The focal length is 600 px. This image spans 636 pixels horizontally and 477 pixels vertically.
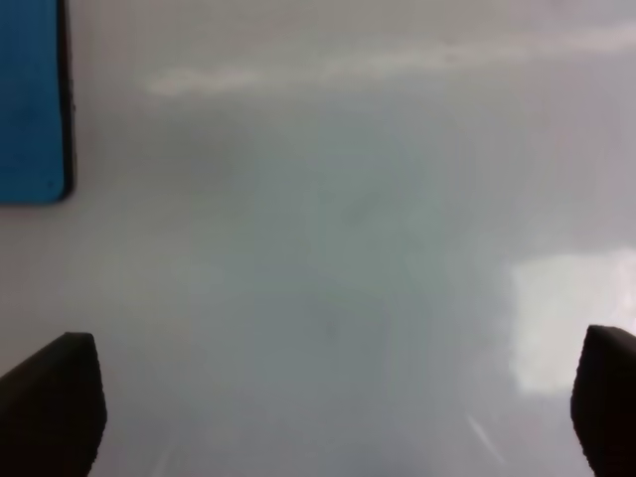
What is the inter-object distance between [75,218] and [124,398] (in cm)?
10.2

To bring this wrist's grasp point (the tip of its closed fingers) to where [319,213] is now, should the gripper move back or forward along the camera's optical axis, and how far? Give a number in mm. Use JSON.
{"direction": "forward", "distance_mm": 208}

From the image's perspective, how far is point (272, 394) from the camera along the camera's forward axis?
333 millimetres

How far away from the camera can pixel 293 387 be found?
0.333 m

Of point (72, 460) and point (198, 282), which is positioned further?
point (198, 282)

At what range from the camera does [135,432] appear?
1.100 feet

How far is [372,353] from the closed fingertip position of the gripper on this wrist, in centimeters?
21.5

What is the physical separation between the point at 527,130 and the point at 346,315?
13.8 centimetres

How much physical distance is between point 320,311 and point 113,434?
0.132 meters

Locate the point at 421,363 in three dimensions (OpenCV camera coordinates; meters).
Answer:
(0.055, 0.068, 0.331)

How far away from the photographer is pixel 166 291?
331mm

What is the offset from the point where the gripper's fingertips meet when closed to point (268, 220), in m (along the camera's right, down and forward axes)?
(-0.030, -0.040, 0.209)

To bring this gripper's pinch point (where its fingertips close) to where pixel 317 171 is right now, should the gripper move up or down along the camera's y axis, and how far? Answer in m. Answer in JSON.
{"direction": "up", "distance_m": 0.067}

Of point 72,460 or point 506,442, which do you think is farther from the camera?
point 506,442

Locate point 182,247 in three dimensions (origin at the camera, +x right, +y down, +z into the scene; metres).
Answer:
(-0.075, 0.005, 0.330)

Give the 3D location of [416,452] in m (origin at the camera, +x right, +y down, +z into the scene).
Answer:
(0.053, 0.117, 0.333)

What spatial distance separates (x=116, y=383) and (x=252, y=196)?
0.127 meters

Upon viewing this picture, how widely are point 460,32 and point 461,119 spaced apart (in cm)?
4.5

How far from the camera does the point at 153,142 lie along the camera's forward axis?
1.075 feet

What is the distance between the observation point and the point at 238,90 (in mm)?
325

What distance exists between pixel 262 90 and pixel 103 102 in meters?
0.085

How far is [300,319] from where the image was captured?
33.1 centimetres

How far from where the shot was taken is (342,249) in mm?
329

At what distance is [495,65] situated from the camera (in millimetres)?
321

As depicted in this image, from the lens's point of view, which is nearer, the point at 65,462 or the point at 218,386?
the point at 65,462
